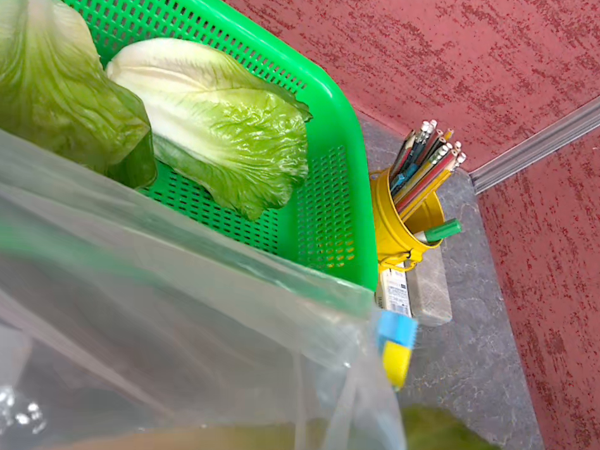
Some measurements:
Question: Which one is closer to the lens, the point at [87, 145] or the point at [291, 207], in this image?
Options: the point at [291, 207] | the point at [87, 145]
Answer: the point at [87, 145]

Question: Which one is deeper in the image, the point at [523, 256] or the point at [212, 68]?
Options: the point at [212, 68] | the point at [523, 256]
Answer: the point at [523, 256]

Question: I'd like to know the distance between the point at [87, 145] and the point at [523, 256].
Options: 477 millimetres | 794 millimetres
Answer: 794 millimetres

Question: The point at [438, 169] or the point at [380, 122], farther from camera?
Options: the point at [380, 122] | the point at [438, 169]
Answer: the point at [380, 122]

